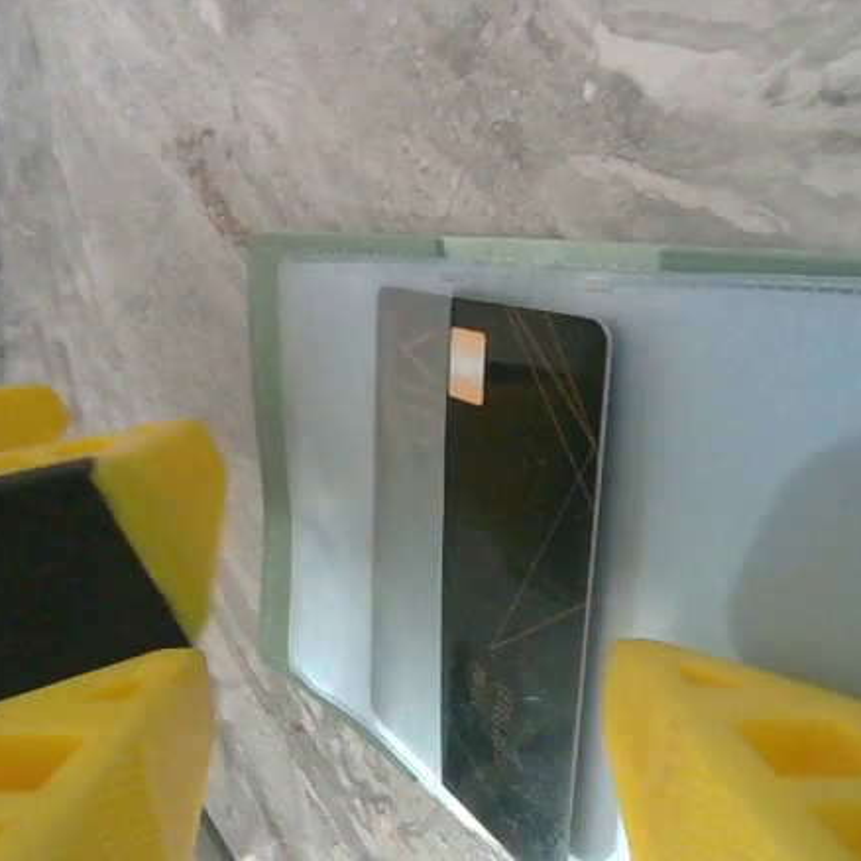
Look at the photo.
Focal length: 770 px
The pale green card holder seen at (270, 409) left of the gripper?
Answer: yes
How far forward along the gripper's axis does the pale green card holder seen at (270, 409) sit relative to the gripper's fingertips in mm? No need to be exact. Answer in a sentence.
Answer: Along the tool axis, the pale green card holder seen at (270, 409) sits beyond the tool tip by 104 mm.
